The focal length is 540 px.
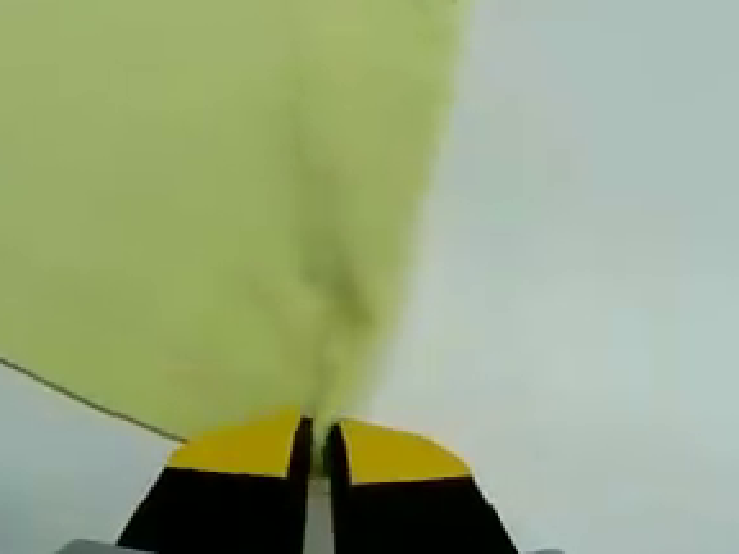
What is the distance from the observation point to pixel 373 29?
177 mm

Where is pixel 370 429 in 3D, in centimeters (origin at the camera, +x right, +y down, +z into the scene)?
(0.1, 3.2, 10.9)

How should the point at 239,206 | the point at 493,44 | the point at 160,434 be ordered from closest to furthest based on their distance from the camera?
the point at 160,434, the point at 239,206, the point at 493,44

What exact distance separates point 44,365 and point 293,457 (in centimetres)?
8.5

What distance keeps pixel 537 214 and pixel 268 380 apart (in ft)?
0.28

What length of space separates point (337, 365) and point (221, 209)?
0.185 ft

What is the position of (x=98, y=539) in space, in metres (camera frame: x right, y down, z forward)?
(-0.066, 0.072, 0.117)

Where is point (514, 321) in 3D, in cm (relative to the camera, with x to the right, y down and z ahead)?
(3.8, 1.3, 13.8)

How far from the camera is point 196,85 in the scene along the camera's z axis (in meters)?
0.17

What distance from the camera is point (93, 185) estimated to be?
0.15 meters

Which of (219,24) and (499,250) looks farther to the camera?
(219,24)

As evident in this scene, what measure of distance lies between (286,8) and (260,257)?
10.2 centimetres

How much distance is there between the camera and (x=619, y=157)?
0.511 ft

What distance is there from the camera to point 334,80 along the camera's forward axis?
16.9 cm

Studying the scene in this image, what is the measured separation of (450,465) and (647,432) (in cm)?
6.5

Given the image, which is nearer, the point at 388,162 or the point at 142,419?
the point at 142,419

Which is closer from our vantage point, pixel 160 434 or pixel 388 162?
pixel 160 434

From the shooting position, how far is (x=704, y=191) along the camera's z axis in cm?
15.0

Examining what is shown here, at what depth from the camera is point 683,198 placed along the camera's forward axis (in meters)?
0.15

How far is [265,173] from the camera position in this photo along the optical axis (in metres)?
0.15

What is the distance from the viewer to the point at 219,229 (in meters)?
0.15

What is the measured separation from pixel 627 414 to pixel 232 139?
0.14m

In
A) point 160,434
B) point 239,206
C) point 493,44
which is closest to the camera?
point 160,434
